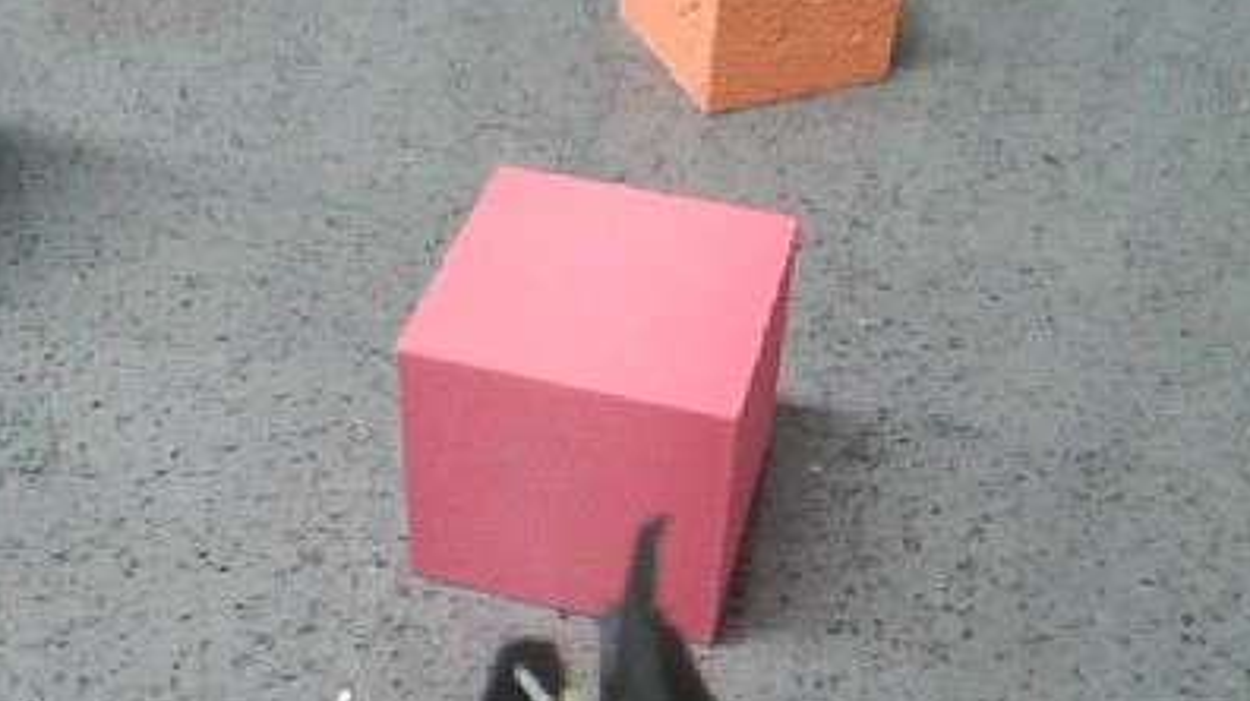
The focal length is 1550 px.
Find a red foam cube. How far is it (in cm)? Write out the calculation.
Position in the image: (591, 342)
Edges: (545, 601), (620, 188)
Size in pixels = √((620 - 545)² + (601 - 188)²) = 420 px
Physical size ≈ 8.1 cm
Depth = focal length · physical size / size in pixels = 1550 · 8.1 / 420 = 29.9 cm
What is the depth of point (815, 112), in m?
0.44
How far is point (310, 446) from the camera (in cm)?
33.6
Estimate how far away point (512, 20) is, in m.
0.48
